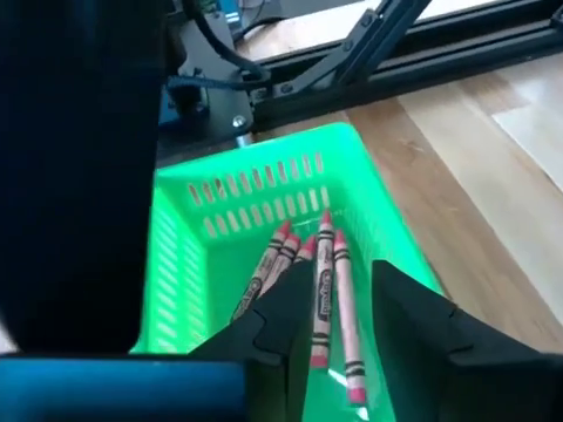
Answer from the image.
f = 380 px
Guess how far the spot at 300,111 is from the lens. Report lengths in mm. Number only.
291

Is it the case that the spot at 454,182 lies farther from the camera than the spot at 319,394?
yes

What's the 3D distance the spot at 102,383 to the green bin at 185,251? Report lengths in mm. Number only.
178

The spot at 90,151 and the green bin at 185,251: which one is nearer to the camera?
spot at 90,151

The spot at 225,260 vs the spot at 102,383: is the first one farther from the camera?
yes

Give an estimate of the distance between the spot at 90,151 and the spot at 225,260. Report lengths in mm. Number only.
186

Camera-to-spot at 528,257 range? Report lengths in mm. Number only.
194

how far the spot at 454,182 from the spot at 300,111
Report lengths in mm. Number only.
125

